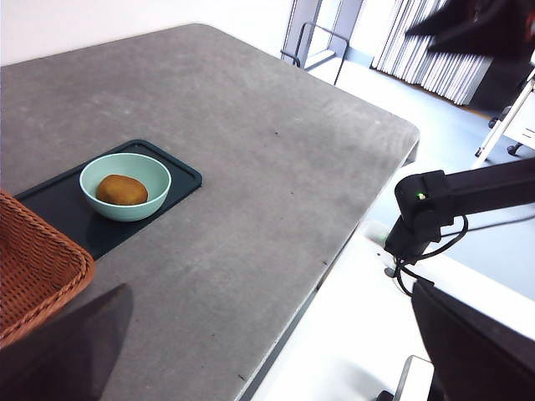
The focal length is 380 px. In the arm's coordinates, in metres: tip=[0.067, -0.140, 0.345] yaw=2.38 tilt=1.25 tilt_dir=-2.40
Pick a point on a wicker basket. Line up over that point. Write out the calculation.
Wicker basket: at (38, 267)
Where the gripper would land: below the image
Offset right in the image ≈ -0.231 m
Offset up in the image ≈ 0.225 m
Image right, in the arm's axes = (cos(yaw), sin(yaw)) = (cos(2.38), sin(2.38)) = (-0.724, 0.690)
Image up, in the arm's axes = (-sin(yaw), cos(yaw)) = (-0.690, -0.724)
Move = offset right × image right + offset up × image up = -0.231 × (-0.724, 0.690) + 0.225 × (-0.690, -0.724) = (0.012, -0.322) m
Target = tip + move = (0.067, -0.140) + (0.012, -0.322) = (0.079, -0.462) m
Length of the move = √(0.012² + (-0.322)²) = 0.322 m
Lined up before the move (within 0.02 m)? 0.322 ≥ 0.02, so no
